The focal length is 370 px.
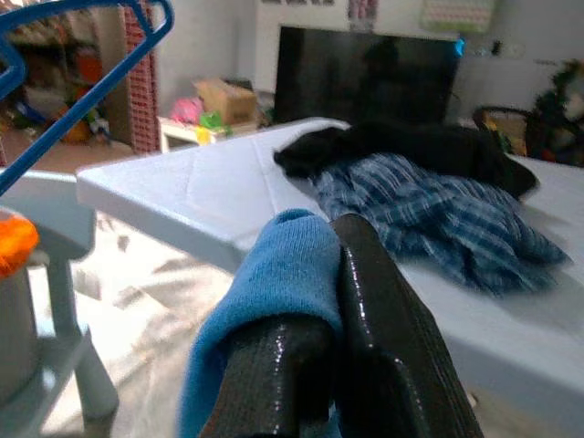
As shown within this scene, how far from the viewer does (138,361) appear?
1.124m

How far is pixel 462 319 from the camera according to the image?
31.2 cm

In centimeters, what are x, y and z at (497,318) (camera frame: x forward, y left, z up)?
(32.0, -17.8, -8.9)

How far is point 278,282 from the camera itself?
63 mm

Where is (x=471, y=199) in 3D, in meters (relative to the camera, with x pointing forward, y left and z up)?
(0.354, -0.172, 0.015)

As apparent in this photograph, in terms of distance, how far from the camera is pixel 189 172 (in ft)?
1.808

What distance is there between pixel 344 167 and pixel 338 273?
40.9 centimetres

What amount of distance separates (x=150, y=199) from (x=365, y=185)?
0.258m

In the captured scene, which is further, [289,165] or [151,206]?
[289,165]

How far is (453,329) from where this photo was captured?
0.301m

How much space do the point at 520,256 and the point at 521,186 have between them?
21.1 centimetres

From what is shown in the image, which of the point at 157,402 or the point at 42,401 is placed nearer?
the point at 42,401

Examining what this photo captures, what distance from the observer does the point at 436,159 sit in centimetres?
46.6

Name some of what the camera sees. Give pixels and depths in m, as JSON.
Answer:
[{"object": "blue cloth", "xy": [284, 265], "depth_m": 0.067}]

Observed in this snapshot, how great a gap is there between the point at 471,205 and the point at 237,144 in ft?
1.594

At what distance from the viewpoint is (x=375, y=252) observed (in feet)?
0.252

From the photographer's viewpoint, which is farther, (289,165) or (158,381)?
(158,381)

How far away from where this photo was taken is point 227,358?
0.197ft
